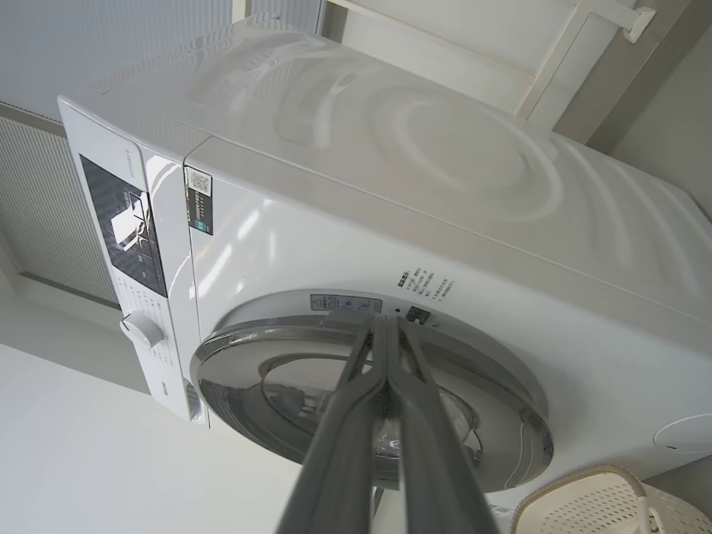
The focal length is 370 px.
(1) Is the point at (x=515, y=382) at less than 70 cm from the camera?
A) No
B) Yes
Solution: B
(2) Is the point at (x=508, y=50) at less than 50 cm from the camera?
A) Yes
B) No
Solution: B
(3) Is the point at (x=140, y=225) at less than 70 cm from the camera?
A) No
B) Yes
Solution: B
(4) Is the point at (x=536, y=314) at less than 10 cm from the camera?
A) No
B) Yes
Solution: A
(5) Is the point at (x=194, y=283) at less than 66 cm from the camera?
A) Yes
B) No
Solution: A
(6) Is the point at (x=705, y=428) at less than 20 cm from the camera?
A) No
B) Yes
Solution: A
